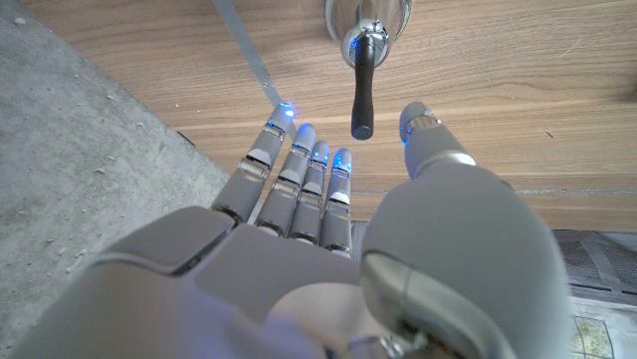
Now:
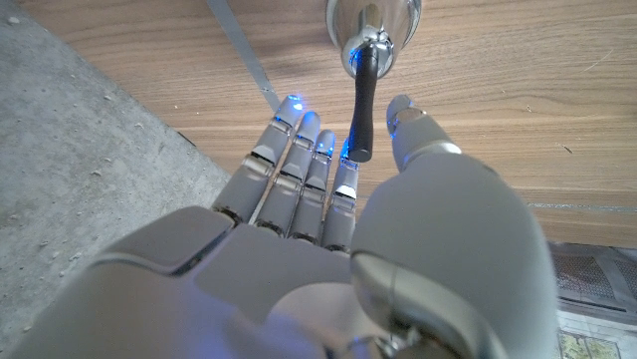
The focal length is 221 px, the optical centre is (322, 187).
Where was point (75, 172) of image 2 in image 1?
[79, 169]
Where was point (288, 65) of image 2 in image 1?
[288, 60]
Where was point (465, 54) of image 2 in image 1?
[452, 45]
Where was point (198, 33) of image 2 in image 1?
[202, 31]
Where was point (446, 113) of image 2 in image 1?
[437, 102]
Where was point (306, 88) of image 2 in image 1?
[304, 82]
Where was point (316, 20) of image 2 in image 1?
[315, 16]
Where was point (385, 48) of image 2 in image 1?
[381, 37]
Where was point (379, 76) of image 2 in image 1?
[376, 65]
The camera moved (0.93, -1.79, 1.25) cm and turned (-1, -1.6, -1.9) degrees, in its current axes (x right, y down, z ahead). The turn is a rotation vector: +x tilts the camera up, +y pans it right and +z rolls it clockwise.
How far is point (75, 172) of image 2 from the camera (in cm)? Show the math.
Match in image 1: (79, 169)
Lens distortion: small
Without the rotation = (79, 169) rotated by (1, 1.6, 1.9) degrees = (93, 158)
Disparity in x = 93 - 75 = 18 px
Pixels from centre = 93 - 322 = -229 px
Depth = (focal length · move right - pixels from centre · move ahead) / disparity = (221 · 0.93 - (-229) · 1.25) / 18 = (205.53 - (-286.25)) / 18 = 491.78 / 18 = 27.3 cm
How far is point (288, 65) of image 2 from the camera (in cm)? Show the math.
Match in image 1: (288, 60)
Lens distortion: small, but non-square pixels can throw off triangulation
Estimated depth ≈ 24.1 cm
